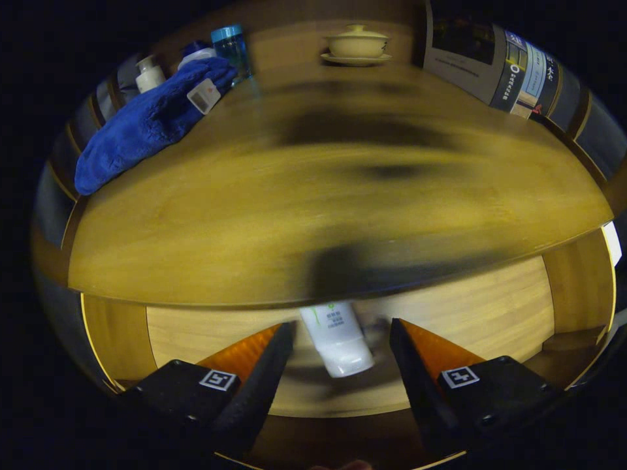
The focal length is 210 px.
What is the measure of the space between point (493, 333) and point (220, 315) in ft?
0.815

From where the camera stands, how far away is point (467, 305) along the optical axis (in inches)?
5.27

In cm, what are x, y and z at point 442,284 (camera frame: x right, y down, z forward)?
(10.2, 4.5, 14.4)

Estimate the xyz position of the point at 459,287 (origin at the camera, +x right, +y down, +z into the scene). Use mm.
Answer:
(118, 49, 140)

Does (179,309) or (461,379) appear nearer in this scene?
(461,379)

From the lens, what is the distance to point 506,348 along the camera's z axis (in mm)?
108

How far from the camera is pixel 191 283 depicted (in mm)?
168

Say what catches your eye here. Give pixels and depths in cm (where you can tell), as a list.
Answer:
- blue cloth (143, 124)
- white tube (336, 339)
- open drawer (480, 313): 12.9 cm
- wooden countertop (212, 222)
- lidded bowl (355, 44)

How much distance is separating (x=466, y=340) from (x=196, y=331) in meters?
0.248

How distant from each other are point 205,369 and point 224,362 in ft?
0.058

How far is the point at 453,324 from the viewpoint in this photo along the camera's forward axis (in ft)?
0.433

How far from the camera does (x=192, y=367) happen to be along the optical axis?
71mm

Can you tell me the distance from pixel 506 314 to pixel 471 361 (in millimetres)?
110

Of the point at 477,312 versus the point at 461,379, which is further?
the point at 477,312

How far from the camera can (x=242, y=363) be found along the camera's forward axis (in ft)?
0.297

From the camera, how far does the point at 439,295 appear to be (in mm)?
142

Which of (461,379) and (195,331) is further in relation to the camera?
(195,331)

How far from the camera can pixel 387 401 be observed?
0.119 m
